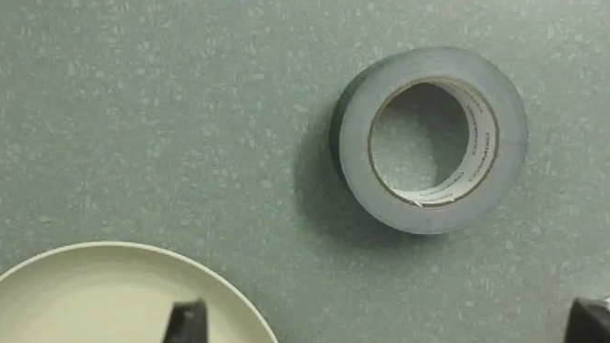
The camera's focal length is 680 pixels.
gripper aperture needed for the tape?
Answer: 12 cm
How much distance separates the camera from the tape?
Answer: 44 cm
